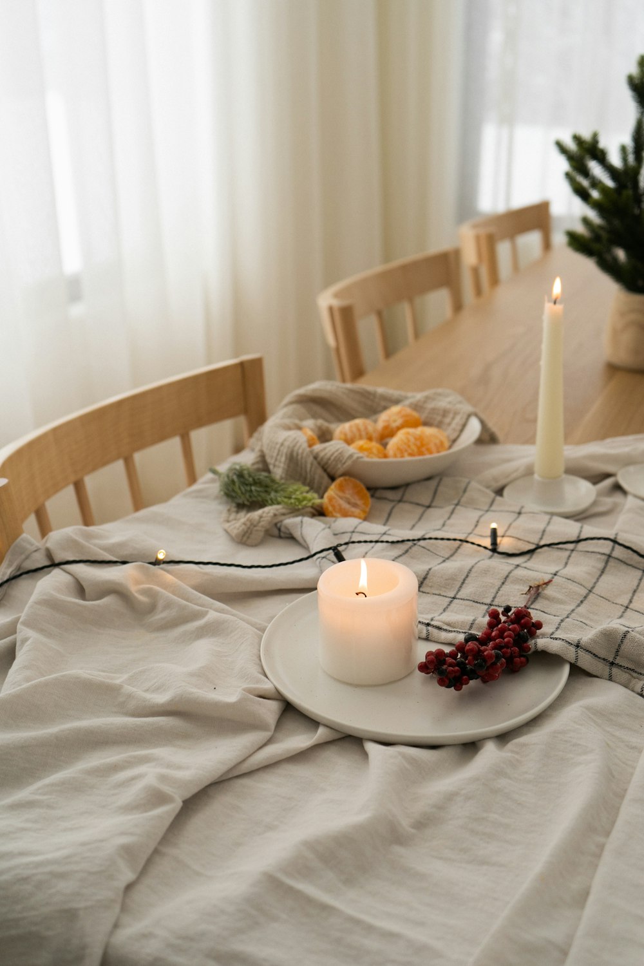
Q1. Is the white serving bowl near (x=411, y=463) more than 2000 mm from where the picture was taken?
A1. no

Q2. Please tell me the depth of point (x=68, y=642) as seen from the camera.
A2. I'd estimate 128.9 cm.

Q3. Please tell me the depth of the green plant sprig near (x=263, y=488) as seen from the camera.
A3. The depth is 154.2 cm.

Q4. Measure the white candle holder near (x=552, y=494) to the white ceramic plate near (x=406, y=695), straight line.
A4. Close to 41.1 cm.

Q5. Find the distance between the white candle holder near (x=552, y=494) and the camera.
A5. It's about 153.9 cm away.

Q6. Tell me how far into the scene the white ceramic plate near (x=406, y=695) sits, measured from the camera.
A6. 121.8 cm or so.

